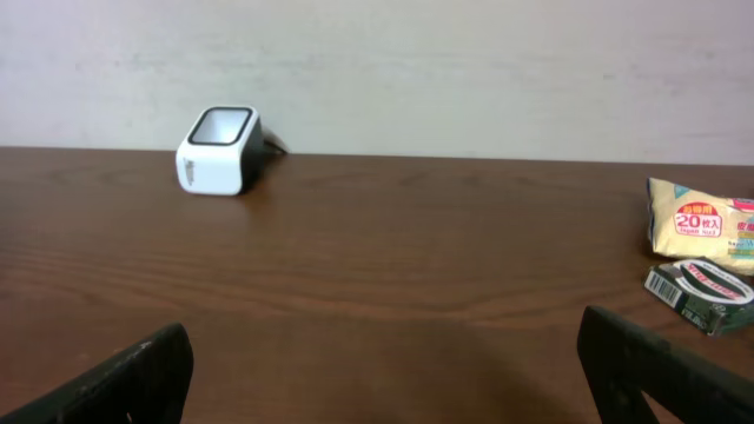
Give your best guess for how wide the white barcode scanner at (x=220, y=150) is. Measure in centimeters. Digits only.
11.5
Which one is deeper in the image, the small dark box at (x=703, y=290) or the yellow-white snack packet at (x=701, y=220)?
yellow-white snack packet
